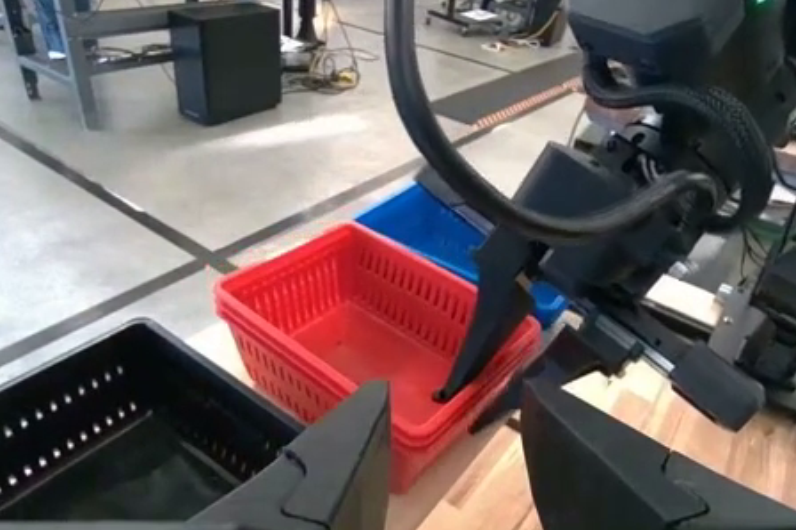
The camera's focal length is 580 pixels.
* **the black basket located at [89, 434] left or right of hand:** Left
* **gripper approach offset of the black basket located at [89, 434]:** 16 cm
